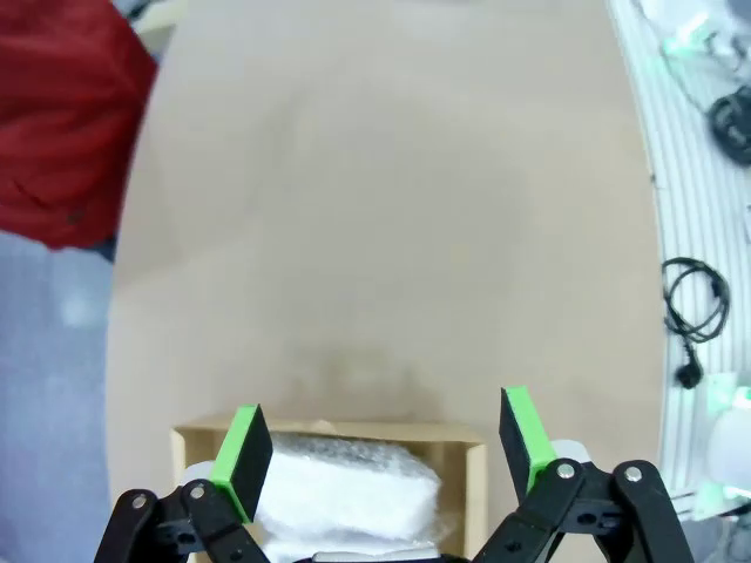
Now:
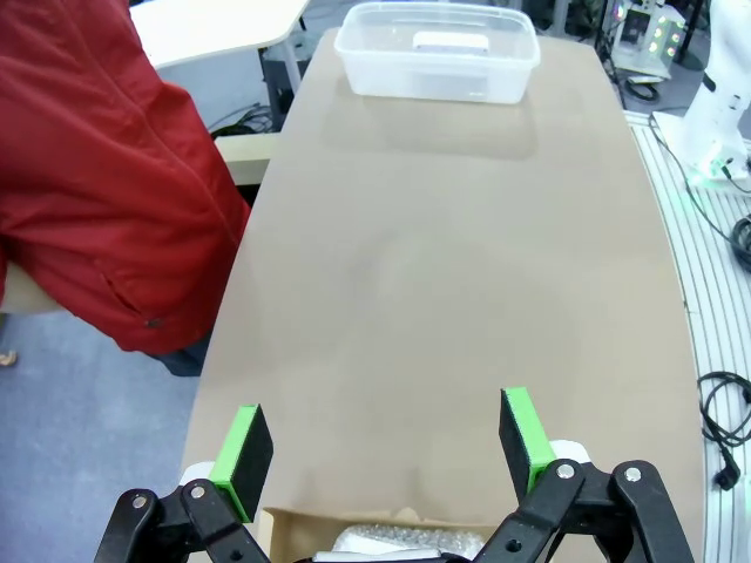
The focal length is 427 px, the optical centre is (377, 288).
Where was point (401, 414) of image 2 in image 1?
[322, 301]
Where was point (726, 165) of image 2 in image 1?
[710, 38]
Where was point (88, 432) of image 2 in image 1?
[50, 333]
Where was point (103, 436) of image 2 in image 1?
[65, 334]
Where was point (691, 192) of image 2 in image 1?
[667, 60]
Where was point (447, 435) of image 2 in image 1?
[374, 324]
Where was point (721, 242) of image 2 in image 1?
[697, 117]
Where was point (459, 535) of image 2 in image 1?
[381, 446]
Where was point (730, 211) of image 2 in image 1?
[709, 87]
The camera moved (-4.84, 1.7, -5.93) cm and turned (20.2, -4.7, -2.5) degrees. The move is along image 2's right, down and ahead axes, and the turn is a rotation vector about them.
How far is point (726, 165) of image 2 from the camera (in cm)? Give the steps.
Match in image 1: (710, 38)
Lens distortion: too large to triangulate
Depth by eye ~ 67.4 cm
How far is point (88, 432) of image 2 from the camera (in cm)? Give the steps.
Match in image 1: (50, 333)
Lens distortion: too large to triangulate
Depth by eye ~ 133.6 cm
